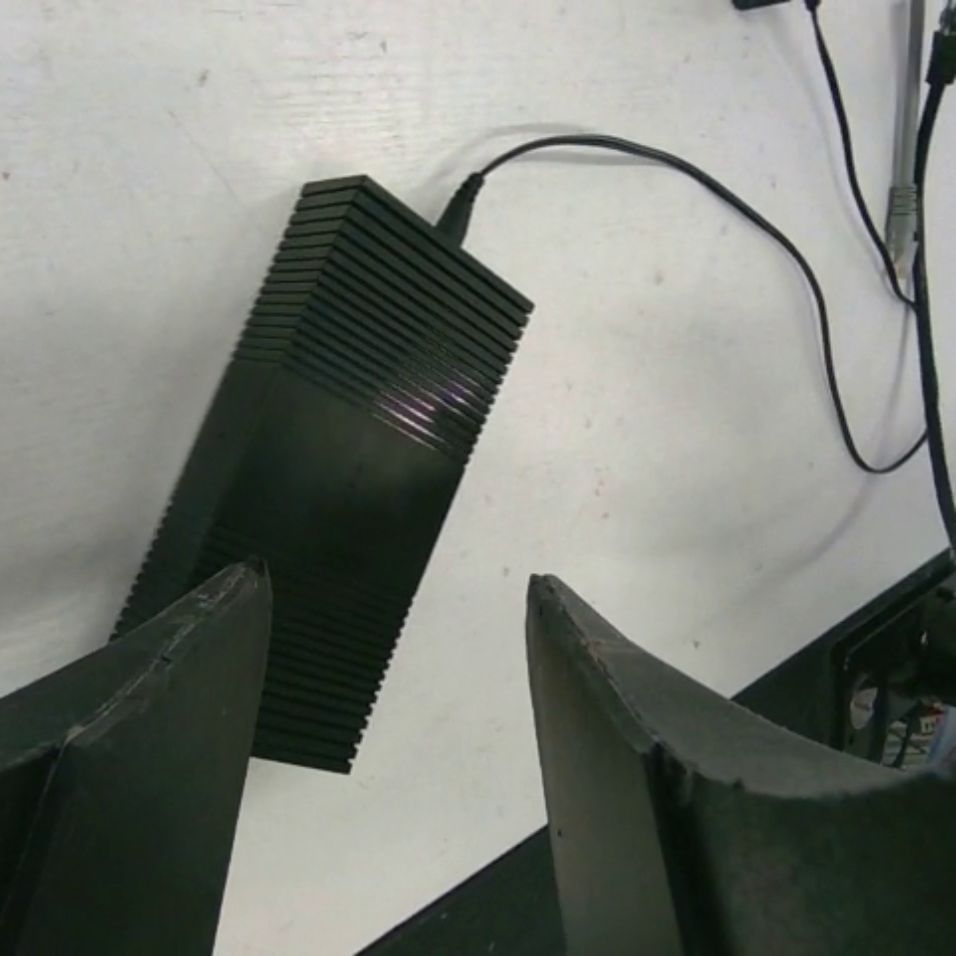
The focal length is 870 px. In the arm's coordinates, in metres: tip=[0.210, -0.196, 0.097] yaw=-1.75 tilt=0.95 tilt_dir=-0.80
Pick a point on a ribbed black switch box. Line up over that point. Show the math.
Ribbed black switch box: pixel (383, 327)
Spot straight below the gripper: (233, 527)
Offset right in the image ≈ 0.040 m
Offset up in the image ≈ 0.045 m
Image right, in the arm's axes = (cos(yaw), sin(yaw)) = (cos(-1.75), sin(-1.75)) = (-0.178, -0.984)
Image up, in the arm's axes = (-sin(yaw), cos(yaw)) = (0.984, -0.178)
Move = offset right · image right + offset up · image up = 0.040 · (-0.178, -0.984) + 0.045 · (0.984, -0.178) = (0.037, -0.047) m
New position = tip + move = (0.210, -0.196) + (0.037, -0.047) = (0.247, -0.243) m
Distance to move = √(0.037² + (-0.047)²) = 0.060 m
Lined up already (within 0.02 m)? 0.060 ≥ 0.02, so no
